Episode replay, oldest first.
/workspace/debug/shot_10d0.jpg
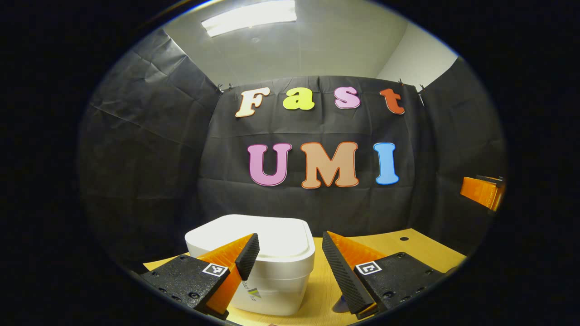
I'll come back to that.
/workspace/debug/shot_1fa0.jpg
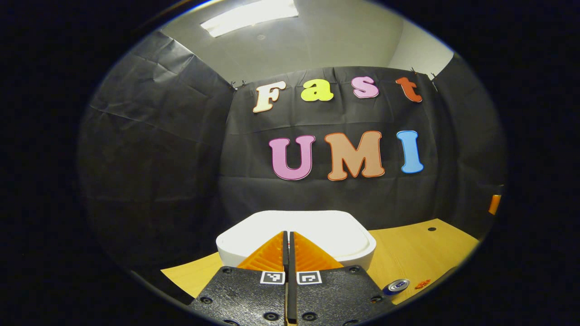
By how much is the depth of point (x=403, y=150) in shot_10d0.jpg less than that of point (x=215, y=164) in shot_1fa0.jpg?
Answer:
7.9 in
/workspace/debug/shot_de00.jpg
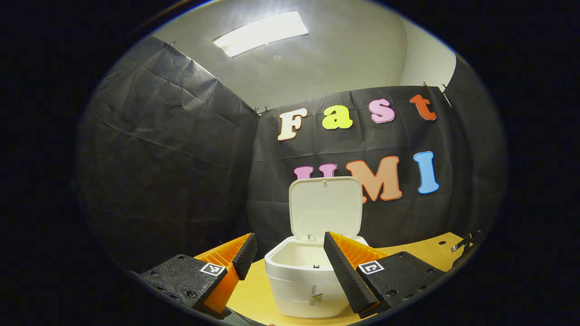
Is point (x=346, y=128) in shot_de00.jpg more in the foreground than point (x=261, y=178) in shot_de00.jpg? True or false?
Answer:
true
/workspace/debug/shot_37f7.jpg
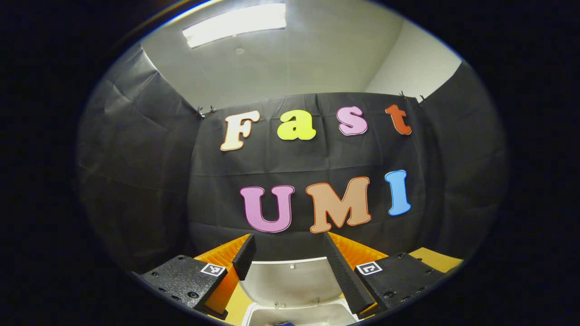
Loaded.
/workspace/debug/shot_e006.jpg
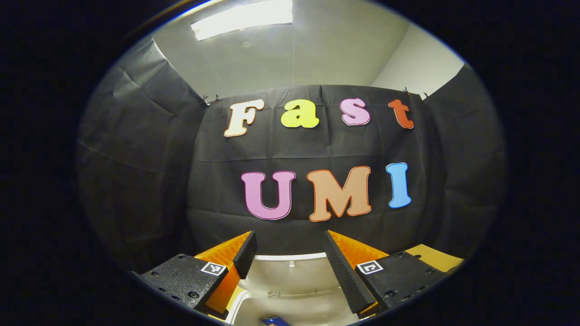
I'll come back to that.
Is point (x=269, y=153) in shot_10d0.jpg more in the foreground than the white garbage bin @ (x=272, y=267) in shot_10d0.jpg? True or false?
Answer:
false
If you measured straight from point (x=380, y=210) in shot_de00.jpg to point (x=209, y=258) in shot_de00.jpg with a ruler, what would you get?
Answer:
34.8 in
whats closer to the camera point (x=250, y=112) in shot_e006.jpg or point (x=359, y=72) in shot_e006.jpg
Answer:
point (x=250, y=112) in shot_e006.jpg
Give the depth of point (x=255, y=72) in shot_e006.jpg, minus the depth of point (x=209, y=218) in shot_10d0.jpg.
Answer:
24.8 in
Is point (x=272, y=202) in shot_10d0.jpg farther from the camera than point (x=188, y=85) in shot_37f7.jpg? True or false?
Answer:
false
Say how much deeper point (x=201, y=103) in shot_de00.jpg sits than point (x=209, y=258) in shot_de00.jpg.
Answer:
21.4 in
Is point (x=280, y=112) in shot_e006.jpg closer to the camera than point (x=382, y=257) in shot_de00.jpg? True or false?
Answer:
false
